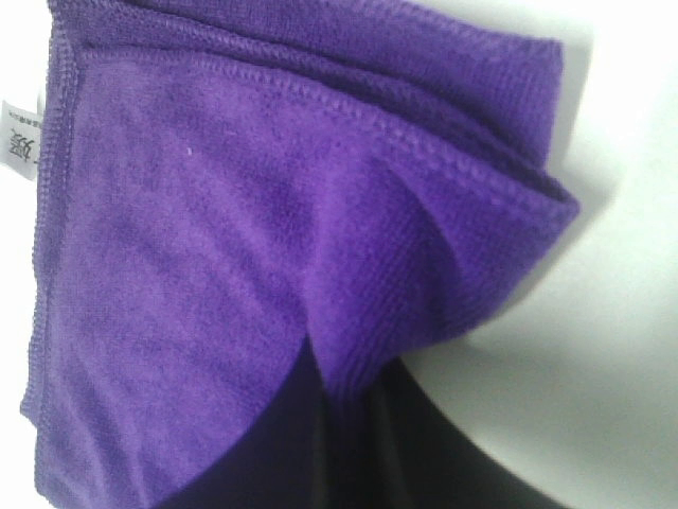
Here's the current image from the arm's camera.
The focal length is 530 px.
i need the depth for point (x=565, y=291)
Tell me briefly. 9.8 centimeters or so.
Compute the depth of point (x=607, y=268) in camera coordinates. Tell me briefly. Somewhere near 9.3 centimeters.
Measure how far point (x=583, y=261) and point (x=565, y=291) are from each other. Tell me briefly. Estimated: 0.6 centimeters.
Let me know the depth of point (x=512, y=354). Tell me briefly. About 10.5 centimeters from the camera.
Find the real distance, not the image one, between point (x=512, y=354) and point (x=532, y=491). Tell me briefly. 4.4 centimeters
